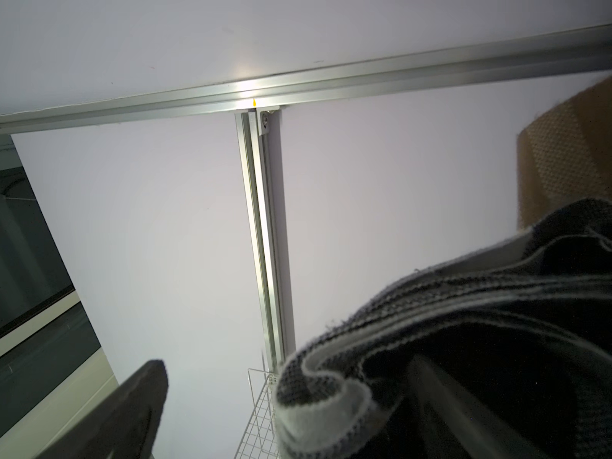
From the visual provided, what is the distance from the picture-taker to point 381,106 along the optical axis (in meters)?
0.305

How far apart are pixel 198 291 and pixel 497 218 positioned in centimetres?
49.2

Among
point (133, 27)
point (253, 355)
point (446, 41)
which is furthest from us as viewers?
point (253, 355)

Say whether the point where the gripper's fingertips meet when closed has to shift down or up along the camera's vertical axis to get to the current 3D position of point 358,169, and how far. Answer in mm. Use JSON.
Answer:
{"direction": "up", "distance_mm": 122}

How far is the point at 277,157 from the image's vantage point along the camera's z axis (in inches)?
14.18

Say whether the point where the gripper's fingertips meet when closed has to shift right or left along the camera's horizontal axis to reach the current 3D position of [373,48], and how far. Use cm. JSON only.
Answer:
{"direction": "right", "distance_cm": 7.3}

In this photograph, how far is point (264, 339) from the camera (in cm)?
47.6

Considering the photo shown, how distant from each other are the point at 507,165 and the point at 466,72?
0.373 feet

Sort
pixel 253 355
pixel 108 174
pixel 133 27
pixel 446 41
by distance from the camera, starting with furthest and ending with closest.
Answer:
pixel 253 355
pixel 108 174
pixel 133 27
pixel 446 41

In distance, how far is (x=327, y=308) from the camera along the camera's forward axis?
1.449ft

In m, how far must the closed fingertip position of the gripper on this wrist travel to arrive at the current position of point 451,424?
0.052

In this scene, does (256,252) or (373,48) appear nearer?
(373,48)

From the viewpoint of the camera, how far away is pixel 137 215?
1.522 feet

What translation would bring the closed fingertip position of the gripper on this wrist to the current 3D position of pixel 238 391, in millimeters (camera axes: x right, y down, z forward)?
(-153, 302, 498)

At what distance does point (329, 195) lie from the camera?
365 mm

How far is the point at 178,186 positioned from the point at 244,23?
0.812 feet

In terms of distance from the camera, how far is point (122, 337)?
0.654 meters

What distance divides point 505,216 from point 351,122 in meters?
0.211

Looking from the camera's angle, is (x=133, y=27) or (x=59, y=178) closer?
(x=133, y=27)

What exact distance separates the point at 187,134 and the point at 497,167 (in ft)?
1.325

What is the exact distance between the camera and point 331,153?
34.1 centimetres

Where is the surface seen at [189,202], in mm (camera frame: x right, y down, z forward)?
(-198, -43, 419)

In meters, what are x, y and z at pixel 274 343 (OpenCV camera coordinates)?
(-0.061, 0.198, 0.481)

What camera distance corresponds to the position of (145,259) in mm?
506

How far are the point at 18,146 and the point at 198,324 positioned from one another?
0.504 meters

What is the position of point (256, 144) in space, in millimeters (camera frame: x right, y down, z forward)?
(-68, -107, 340)

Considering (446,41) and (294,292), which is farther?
(294,292)
